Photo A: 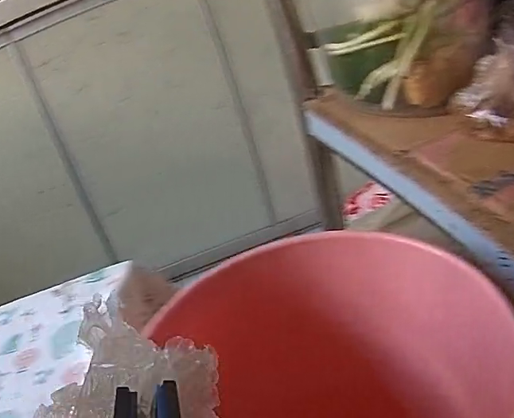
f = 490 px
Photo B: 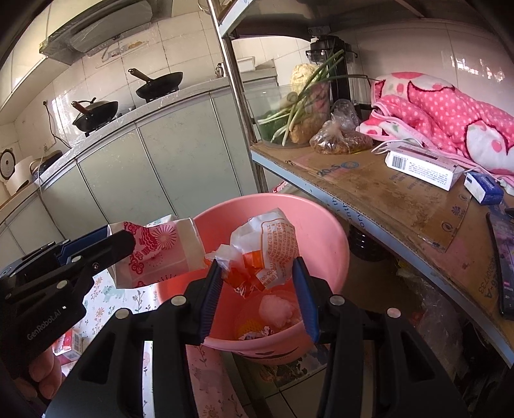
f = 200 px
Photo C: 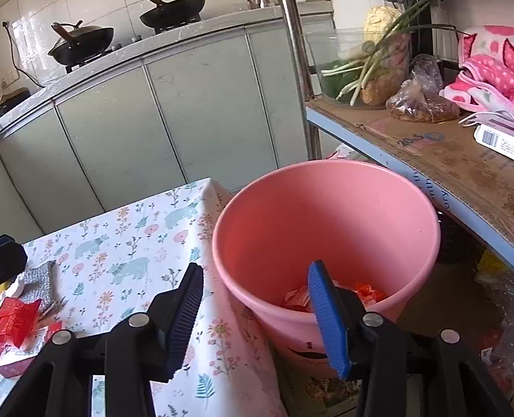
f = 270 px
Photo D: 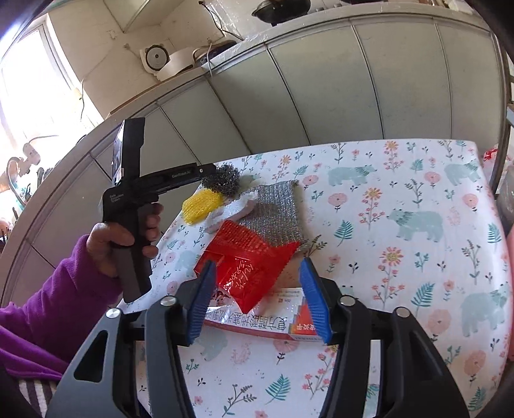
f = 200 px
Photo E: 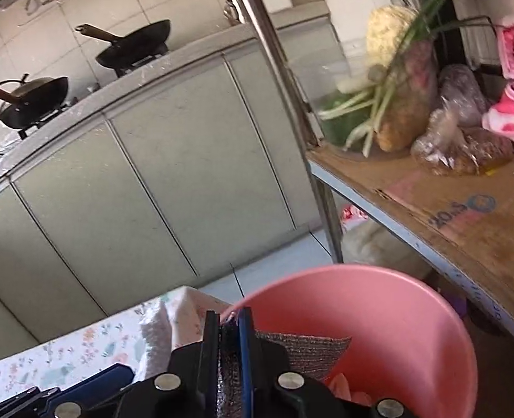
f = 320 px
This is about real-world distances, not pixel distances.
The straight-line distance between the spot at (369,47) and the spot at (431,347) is 0.358 meters.
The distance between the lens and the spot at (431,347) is 0.227 meters.
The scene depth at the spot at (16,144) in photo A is 0.941 meters.
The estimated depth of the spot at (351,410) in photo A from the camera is 0.384 meters.
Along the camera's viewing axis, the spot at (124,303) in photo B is 0.222 meters out.
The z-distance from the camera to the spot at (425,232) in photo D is 0.139 meters.
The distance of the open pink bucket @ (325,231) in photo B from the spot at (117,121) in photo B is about 0.986 meters.
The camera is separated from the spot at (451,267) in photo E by 0.249 meters.
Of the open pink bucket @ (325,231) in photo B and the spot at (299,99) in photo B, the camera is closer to the open pink bucket @ (325,231) in photo B.
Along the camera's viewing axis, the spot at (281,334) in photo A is 0.350 meters out.
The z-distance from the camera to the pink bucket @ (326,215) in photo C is 0.370 meters.
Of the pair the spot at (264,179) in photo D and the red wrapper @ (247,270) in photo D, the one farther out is the spot at (264,179) in photo D.
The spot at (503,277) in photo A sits 0.321 meters from the camera.
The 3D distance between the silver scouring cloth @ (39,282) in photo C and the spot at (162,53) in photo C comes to 0.842 meters.
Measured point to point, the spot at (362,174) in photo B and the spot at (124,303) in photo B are 0.411 meters apart.
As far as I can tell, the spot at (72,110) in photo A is 0.956 meters from the camera.
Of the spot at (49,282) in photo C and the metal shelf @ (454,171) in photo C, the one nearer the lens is the metal shelf @ (454,171) in photo C.
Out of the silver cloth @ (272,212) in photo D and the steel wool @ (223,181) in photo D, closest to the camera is the silver cloth.
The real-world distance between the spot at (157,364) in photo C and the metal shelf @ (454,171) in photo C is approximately 0.329 meters.
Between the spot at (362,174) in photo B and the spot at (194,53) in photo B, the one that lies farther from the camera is the spot at (194,53) in photo B.
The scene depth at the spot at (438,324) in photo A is 0.308 meters.
